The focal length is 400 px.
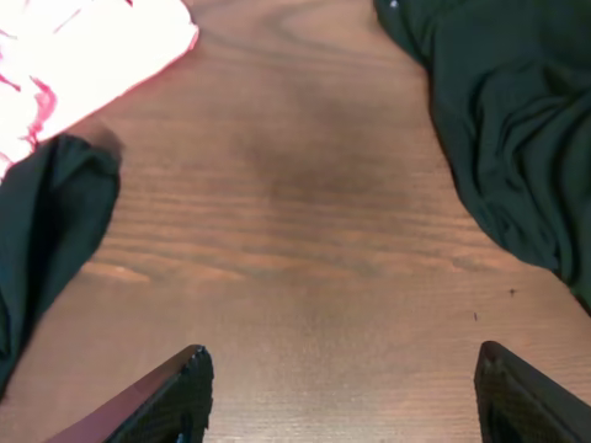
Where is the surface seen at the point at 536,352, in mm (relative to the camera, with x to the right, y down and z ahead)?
(191, 104, 298)

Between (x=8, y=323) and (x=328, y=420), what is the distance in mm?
229

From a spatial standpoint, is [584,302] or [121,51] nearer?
[584,302]

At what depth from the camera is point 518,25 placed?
13.90 inches

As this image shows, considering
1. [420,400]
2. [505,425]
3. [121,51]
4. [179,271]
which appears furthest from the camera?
[121,51]

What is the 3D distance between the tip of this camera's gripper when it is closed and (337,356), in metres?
0.22

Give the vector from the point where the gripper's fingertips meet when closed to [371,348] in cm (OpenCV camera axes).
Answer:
(5.0, 6.4, 20.8)

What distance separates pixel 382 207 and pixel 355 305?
8.6 centimetres

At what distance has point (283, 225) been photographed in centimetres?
33.3

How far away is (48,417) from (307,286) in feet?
0.66

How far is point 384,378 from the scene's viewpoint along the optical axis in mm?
296

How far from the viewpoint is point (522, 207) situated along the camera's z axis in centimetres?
30.9

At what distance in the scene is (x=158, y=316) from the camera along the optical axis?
1.030 ft

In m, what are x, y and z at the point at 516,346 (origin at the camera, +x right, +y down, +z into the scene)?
(0.175, 0.099, 0.299)

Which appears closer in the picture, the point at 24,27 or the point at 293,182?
the point at 293,182

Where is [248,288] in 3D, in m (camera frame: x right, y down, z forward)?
(-0.036, 0.052, 0.319)

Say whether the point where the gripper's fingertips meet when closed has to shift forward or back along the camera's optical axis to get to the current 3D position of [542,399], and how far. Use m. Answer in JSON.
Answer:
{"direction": "back", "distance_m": 0.033}

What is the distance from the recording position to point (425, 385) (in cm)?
29.3

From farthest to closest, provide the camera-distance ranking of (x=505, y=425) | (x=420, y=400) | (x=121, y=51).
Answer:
(x=121, y=51) > (x=420, y=400) > (x=505, y=425)

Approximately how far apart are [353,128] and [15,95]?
0.28 m

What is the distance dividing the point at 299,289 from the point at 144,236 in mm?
131

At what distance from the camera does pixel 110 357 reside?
0.31 metres

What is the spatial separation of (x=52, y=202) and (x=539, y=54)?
418mm

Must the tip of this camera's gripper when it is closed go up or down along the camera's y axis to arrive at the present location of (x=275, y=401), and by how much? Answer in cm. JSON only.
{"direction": "down", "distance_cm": 9.8}

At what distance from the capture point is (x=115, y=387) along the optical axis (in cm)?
30.0

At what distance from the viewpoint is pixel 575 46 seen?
344 millimetres

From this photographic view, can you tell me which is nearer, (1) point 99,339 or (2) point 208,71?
(1) point 99,339
